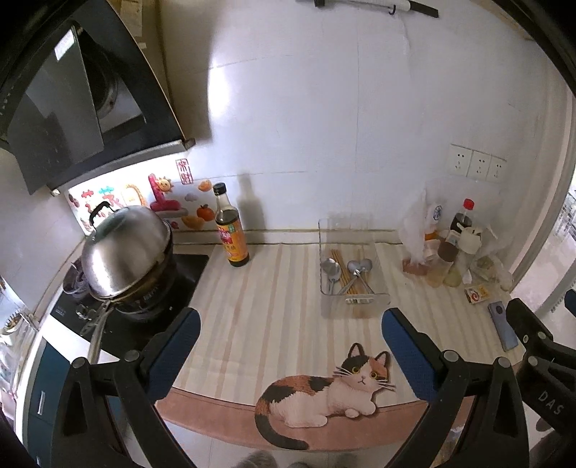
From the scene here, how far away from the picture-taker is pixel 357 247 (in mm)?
611

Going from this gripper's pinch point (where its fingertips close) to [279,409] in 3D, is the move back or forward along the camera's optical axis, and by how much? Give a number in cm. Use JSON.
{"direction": "forward", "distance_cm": 18.0}

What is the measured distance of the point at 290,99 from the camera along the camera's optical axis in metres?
0.396

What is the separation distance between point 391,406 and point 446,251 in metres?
0.363

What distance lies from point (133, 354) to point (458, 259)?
617 millimetres

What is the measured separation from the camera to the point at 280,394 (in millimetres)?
333

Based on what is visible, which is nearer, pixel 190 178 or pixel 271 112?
pixel 271 112

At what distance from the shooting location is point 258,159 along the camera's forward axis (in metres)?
0.494

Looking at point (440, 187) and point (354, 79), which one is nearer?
point (354, 79)

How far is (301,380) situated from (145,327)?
0.387 m

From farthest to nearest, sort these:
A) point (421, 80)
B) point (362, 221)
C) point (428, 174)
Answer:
point (362, 221) > point (428, 174) > point (421, 80)

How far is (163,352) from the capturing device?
7.1 centimetres

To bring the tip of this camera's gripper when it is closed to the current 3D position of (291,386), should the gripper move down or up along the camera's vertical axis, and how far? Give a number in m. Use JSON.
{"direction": "down", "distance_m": 0.227}

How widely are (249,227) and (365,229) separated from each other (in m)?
0.333

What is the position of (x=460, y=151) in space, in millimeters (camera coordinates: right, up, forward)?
(438, 239, 410)

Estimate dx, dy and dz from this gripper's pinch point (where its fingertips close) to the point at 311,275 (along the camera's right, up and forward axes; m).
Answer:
(0.053, -0.046, 0.417)

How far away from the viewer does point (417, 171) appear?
18.71 inches

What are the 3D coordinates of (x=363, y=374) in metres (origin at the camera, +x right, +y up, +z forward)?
(0.138, -0.248, 0.352)

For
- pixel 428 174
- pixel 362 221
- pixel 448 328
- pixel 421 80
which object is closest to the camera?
pixel 421 80

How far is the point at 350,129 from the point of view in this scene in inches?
16.98

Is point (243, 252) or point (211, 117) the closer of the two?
point (211, 117)

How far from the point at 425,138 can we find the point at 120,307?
2.739ft

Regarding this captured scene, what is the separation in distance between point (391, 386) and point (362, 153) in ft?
1.641

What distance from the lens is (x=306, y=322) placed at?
0.451 metres

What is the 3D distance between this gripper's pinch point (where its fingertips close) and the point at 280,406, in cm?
31.5

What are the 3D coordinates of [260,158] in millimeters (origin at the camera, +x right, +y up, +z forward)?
(-71, 201, 493)

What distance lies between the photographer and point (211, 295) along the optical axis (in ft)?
1.683
